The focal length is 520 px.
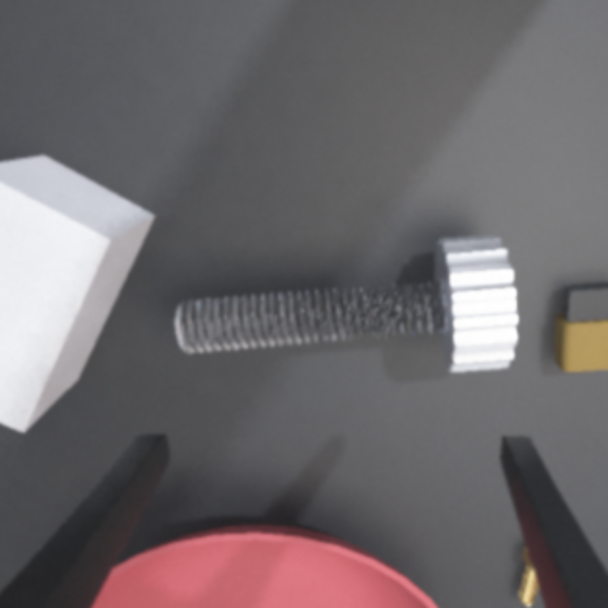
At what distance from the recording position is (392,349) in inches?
8.54

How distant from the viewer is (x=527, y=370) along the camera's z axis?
0.214 metres

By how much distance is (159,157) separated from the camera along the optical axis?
19.9 centimetres

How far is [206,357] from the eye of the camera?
226 mm

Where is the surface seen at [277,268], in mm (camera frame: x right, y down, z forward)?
(-10, -14, 209)

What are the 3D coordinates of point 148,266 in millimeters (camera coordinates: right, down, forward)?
(-60, -15, 214)

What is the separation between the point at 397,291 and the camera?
0.180 meters

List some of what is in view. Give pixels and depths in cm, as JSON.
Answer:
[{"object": "block", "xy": [22, 289], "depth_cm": 17.8}, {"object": "bolt", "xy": [339, 314], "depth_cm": 18.2}, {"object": "plug", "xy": [593, 328], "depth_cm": 19.1}]

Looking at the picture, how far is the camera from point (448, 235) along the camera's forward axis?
0.648 feet

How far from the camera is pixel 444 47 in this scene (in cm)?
17.5

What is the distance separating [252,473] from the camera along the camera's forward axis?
24.6cm
